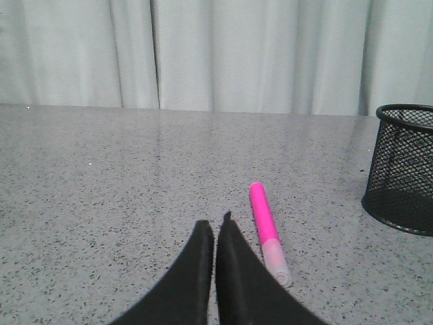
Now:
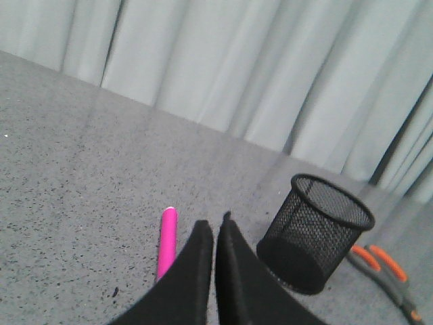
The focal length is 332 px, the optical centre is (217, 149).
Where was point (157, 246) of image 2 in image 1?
[253, 220]
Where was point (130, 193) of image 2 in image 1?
[212, 182]
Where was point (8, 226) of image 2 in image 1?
[109, 230]
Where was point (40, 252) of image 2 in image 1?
[143, 245]
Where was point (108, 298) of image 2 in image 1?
hidden
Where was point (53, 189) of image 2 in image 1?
[141, 194]
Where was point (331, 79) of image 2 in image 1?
[387, 19]
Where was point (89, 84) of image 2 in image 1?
[149, 109]
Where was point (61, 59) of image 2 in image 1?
[120, 96]
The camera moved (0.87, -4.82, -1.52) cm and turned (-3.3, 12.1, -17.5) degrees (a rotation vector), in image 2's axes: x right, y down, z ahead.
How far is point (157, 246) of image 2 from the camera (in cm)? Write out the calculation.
Same point in image 1: (253, 220)
Lens distortion: small
With the camera's turn undone = (253, 220) rotated by (3.3, -12.1, 17.5) degrees = (164, 198)
Disparity in y = 198 - 246 = -48 px
Pixels from centre = 198 - 149 = 49 px
Depth = (focal length * move down - pixels from centre * move ahead) / disparity = (332 * (-4.82) - 49 * (-1.52)) / (-48) = (-1600.24 - (-74.48)) / (-48) = -1525.76 / (-48) = 31.8 cm
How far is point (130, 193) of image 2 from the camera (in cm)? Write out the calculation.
Same point in image 1: (212, 182)
Lens distortion: small
With the camera's turn undone = (212, 182) rotated by (3.3, -12.1, 17.5) degrees = (135, 150)
Disparity in y = 150 - 193 = -43 px
Pixels from centre = 150 - 149 = 1 px
Depth = (focal length * move down - pixels from centre * move ahead) / disparity = (332 * (-4.82) - 1 * (-1.52)) / (-43) = (-1600.24 - (-1.52)) / (-43) = -1598.72 / (-43) = 37.2 cm
